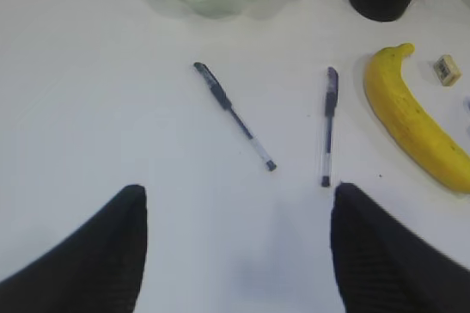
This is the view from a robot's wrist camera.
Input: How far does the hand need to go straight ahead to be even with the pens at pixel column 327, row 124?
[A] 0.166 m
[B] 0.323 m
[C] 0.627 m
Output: B
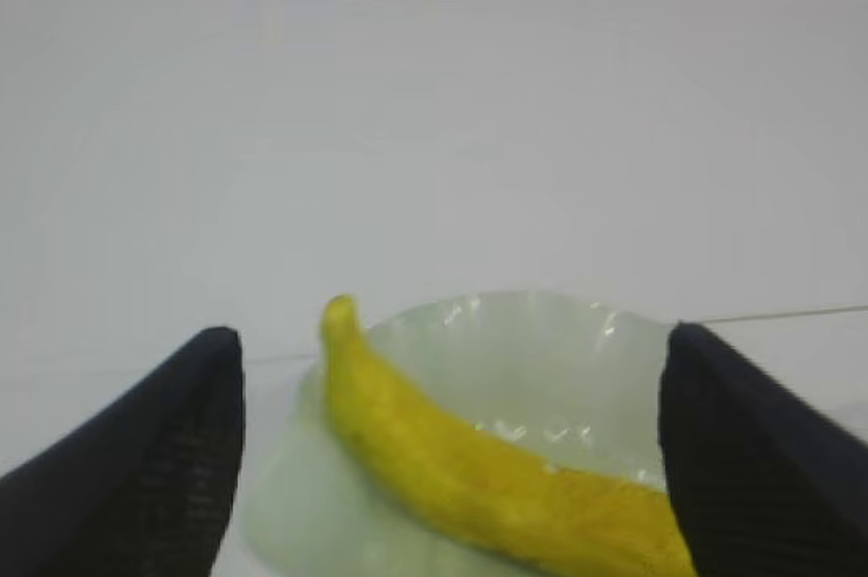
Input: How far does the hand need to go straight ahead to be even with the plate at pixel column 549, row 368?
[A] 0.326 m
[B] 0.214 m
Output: B
